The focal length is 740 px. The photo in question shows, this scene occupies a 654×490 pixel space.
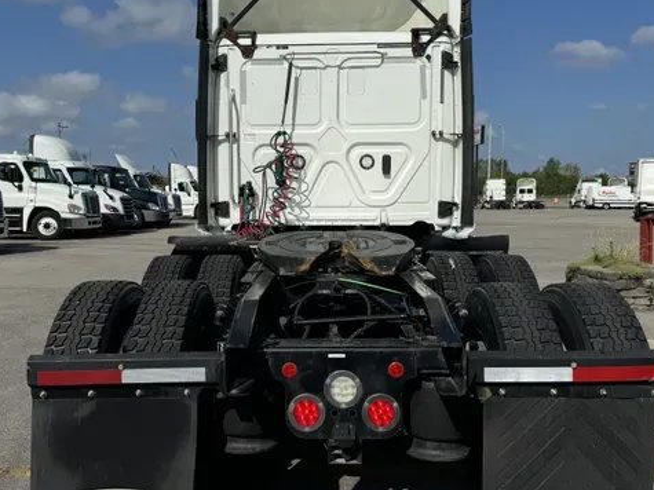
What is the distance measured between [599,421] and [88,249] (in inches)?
705

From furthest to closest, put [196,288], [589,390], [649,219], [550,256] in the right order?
1. [550,256]
2. [649,219]
3. [196,288]
4. [589,390]

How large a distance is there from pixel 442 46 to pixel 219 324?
2890mm

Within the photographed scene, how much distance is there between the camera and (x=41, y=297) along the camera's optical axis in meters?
10.6

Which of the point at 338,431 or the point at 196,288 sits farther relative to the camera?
the point at 196,288

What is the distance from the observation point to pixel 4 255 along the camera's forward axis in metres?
17.8

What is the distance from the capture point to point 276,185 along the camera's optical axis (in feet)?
19.3

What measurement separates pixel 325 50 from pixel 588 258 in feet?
19.9

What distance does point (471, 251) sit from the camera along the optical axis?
576 cm

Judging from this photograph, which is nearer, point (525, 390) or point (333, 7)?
point (525, 390)

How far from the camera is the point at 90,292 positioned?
137 inches

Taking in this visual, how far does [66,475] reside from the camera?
9.49ft

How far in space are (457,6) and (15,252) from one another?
51.7 feet

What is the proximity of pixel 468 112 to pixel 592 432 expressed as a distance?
10.8ft

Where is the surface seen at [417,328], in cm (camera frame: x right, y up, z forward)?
(48, -44, 393)

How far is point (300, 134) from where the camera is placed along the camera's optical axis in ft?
19.1

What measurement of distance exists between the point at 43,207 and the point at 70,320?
68.8ft

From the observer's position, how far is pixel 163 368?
113 inches

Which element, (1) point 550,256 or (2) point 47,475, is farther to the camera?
(1) point 550,256

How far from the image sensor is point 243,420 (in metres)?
3.33

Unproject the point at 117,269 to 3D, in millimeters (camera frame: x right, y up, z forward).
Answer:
(-4181, -480, 14716)

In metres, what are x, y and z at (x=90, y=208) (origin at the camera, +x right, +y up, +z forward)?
(-7.50, 1.16, 23.26)

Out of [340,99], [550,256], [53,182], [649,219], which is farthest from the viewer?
[53,182]
